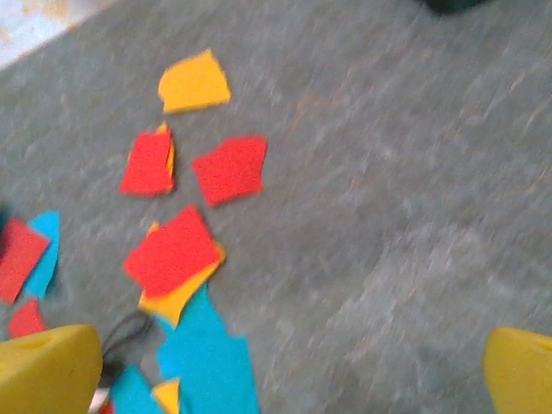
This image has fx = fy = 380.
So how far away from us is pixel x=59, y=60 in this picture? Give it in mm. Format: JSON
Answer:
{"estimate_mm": 435}
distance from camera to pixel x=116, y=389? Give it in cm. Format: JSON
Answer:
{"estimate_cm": 26}
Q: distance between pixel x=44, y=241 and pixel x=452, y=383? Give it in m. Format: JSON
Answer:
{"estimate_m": 0.32}
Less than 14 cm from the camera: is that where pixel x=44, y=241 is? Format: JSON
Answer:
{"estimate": false}
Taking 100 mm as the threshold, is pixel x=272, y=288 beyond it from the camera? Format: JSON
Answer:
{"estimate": true}
